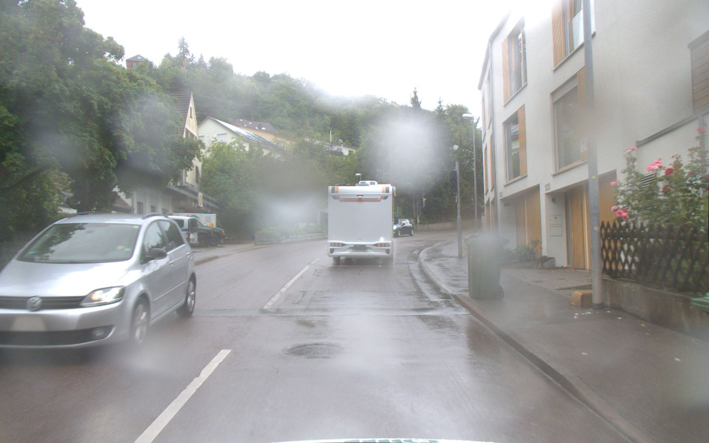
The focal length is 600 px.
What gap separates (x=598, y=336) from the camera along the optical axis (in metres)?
7.14

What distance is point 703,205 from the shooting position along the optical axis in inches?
360

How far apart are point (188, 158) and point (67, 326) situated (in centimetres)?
1285

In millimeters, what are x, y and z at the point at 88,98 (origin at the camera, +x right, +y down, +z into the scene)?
(-5695, -2392, 12501)

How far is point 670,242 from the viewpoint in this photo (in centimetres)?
843

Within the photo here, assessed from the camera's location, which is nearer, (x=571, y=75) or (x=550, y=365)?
(x=550, y=365)

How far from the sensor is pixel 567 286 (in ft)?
39.6

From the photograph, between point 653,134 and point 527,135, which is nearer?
point 653,134

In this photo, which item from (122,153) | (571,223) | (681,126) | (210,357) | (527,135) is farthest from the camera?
(527,135)

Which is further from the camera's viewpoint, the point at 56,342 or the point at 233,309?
the point at 233,309

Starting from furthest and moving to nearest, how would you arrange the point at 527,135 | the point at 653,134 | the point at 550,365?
the point at 527,135, the point at 653,134, the point at 550,365

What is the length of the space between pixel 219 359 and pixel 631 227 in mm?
5863

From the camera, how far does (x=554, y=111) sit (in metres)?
17.9

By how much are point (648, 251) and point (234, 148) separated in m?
63.1

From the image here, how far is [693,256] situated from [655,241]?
2.65 ft

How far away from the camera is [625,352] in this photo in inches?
246

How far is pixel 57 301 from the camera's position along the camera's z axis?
667cm

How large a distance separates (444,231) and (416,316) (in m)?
47.7

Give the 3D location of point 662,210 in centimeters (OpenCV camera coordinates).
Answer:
(418, -9, 823)

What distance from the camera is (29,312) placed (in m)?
6.58

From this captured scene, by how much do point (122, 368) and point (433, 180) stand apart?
190ft

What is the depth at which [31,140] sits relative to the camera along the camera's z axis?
1180 centimetres

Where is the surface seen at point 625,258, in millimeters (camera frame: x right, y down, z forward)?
(3830, 556, 8610)
